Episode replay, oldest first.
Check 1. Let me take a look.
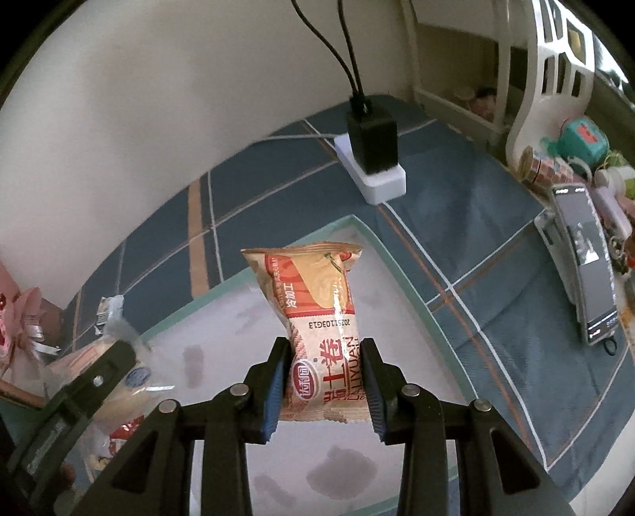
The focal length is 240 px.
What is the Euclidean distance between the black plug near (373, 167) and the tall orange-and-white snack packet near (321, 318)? About 18.1 centimetres.
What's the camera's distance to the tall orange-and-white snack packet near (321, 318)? About 10.3 centimetres.
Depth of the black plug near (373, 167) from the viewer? About 22.1 centimetres.
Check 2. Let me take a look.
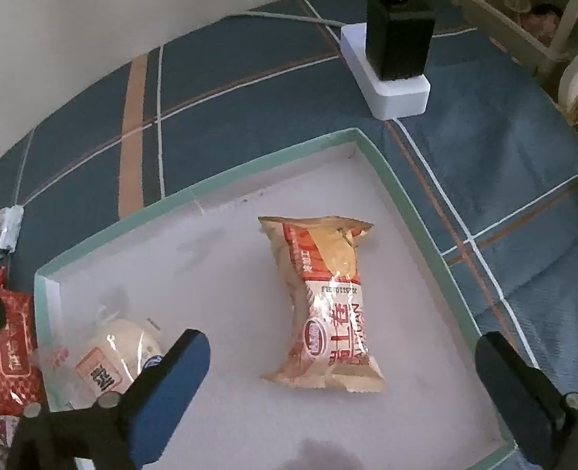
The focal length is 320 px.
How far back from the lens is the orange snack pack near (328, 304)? About 14.6 centimetres.
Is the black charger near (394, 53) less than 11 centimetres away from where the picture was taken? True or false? False.
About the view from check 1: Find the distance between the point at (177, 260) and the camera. About 29.2 centimetres.
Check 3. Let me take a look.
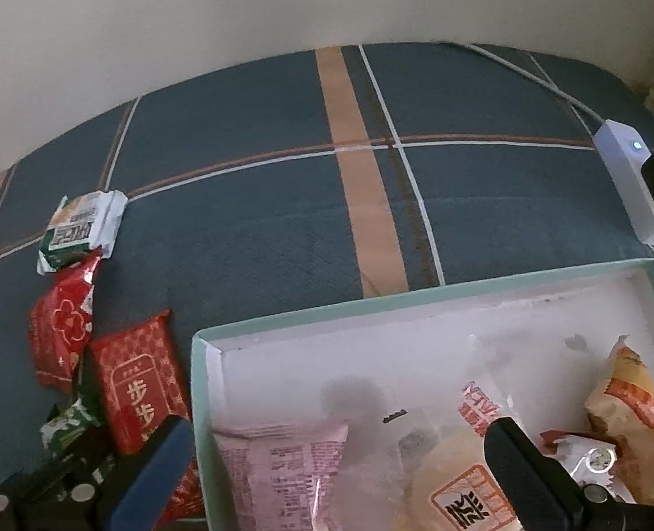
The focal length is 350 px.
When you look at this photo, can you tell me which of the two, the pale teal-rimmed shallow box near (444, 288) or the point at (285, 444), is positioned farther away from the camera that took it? The pale teal-rimmed shallow box near (444, 288).
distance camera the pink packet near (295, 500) About 10.9 centimetres.
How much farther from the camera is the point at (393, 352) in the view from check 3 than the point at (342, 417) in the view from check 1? 6.8 centimetres.
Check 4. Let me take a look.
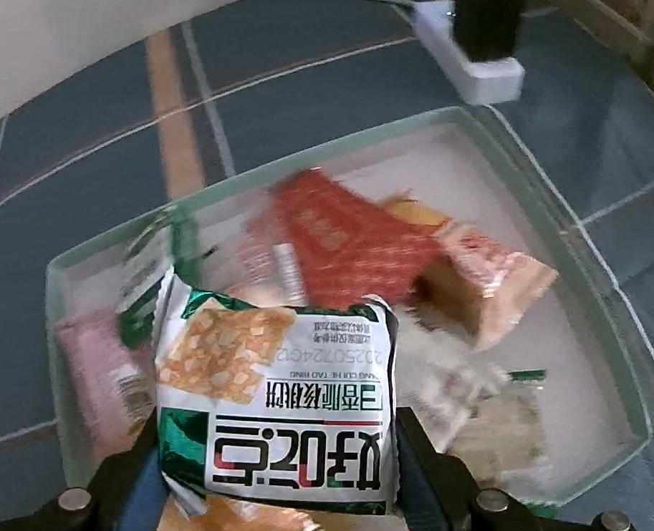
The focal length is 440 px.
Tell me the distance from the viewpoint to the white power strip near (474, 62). About 28.4 centimetres.
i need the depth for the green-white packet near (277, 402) About 9.3 centimetres.
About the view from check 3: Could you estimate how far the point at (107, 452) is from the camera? About 13.4 centimetres.
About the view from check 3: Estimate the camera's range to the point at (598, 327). About 16.4 centimetres.
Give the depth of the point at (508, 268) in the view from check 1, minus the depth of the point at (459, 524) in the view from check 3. 8.2 centimetres.
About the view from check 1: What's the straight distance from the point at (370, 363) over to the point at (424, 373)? About 10.2 centimetres.
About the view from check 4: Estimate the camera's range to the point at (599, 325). About 19.9 centimetres.
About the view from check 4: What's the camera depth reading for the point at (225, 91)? About 33.2 centimetres.
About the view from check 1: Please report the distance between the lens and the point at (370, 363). About 9.1 centimetres.
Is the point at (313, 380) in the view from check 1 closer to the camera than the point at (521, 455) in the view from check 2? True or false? True.
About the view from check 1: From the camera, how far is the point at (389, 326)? About 18.9 centimetres.
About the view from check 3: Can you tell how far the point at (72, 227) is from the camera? About 19.9 centimetres.
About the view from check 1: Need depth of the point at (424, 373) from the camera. About 16.5 centimetres.
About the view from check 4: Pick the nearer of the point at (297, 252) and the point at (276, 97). The point at (297, 252).
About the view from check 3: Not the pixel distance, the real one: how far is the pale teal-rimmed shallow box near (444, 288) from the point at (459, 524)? About 10.2 centimetres.
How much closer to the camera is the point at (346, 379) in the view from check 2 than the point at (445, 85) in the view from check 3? 11.9 centimetres.
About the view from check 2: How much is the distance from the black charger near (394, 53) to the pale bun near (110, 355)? About 26.3 centimetres.
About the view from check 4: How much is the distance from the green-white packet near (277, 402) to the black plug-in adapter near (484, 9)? About 27.3 centimetres.
